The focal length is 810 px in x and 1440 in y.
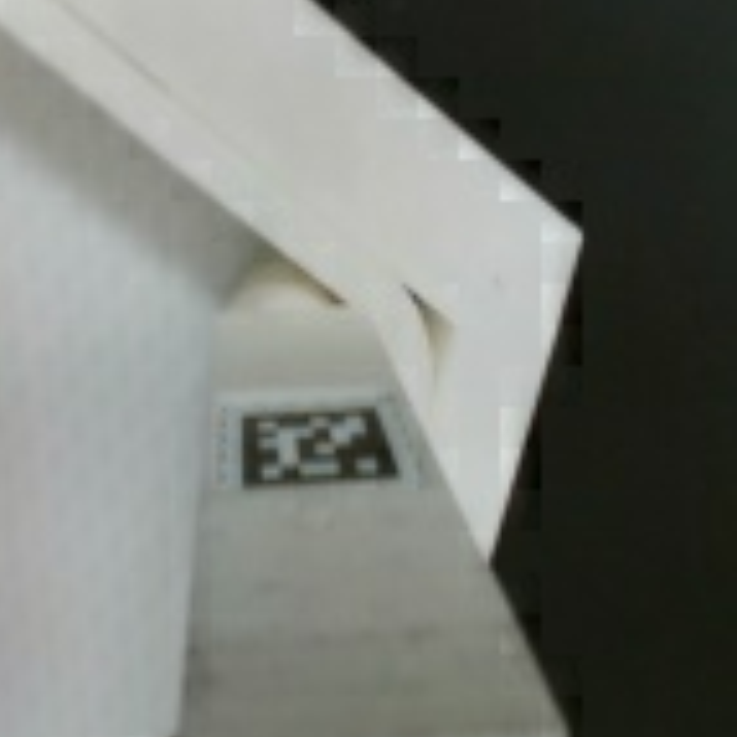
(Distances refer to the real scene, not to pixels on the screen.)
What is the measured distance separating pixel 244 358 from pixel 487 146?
3.62 inches

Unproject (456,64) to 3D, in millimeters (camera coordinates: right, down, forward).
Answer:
(20, -40, 195)

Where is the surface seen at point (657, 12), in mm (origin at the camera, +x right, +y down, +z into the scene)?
(68, -48, 202)

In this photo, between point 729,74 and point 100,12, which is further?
point 729,74

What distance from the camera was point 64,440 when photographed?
18.9 centimetres

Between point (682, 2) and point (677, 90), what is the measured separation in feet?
0.038

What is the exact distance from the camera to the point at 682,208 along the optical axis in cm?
20.9

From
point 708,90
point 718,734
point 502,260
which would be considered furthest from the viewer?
point 718,734

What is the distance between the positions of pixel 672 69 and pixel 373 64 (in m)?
0.082

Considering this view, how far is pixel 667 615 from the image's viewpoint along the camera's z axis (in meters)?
0.223

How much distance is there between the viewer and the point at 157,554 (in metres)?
0.196

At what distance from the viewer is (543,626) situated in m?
0.217

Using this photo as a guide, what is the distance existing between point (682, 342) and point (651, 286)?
0.48 inches

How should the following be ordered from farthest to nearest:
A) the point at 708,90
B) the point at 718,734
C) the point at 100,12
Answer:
the point at 718,734 → the point at 708,90 → the point at 100,12

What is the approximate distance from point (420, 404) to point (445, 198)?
0.082ft

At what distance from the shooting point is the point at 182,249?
0.616ft

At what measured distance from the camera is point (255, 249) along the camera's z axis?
0.626ft

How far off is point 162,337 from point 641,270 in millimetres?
118

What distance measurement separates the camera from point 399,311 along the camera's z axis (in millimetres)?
172

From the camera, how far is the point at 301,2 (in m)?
0.161

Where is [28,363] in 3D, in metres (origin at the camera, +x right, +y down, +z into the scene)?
(-0.079, -0.001, 0.185)

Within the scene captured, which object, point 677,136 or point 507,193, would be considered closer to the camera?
point 507,193

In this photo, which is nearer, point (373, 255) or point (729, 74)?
point (373, 255)
